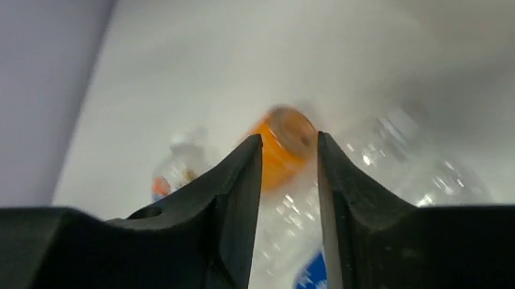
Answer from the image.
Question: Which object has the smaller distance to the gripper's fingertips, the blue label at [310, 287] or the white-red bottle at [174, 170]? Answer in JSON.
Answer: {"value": "blue label"}

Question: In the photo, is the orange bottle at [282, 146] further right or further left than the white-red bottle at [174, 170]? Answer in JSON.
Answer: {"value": "right"}

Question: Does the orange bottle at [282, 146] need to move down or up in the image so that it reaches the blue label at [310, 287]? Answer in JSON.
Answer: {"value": "down"}

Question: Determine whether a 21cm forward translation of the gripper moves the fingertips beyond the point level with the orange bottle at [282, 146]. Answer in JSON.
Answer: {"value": true}

